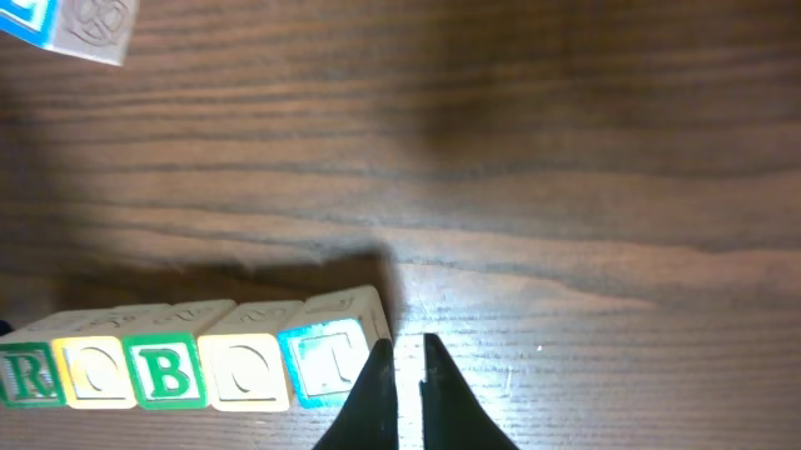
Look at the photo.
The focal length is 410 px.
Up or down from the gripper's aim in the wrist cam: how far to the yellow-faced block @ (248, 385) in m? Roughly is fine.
down 0.04 meters

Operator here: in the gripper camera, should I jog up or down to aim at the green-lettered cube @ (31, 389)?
down

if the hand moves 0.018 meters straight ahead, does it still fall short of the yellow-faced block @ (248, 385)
yes

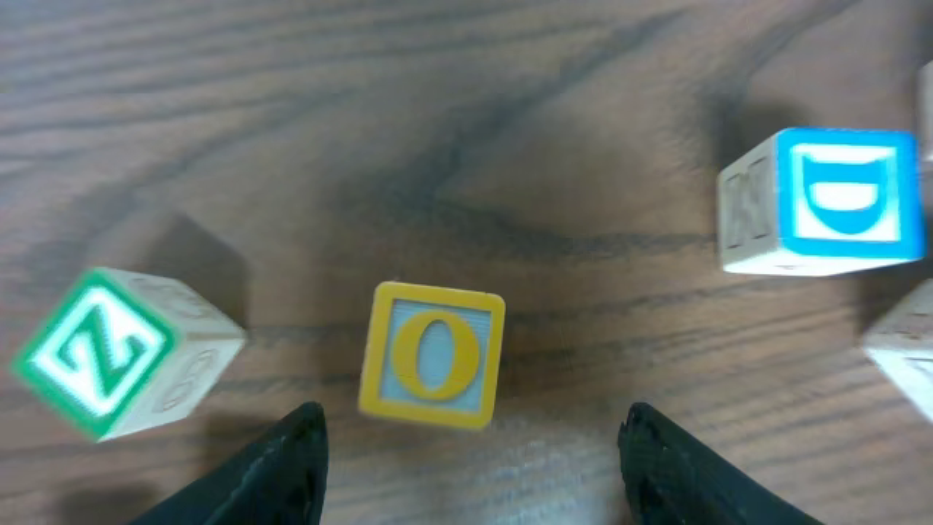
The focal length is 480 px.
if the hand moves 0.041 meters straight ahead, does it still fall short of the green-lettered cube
no

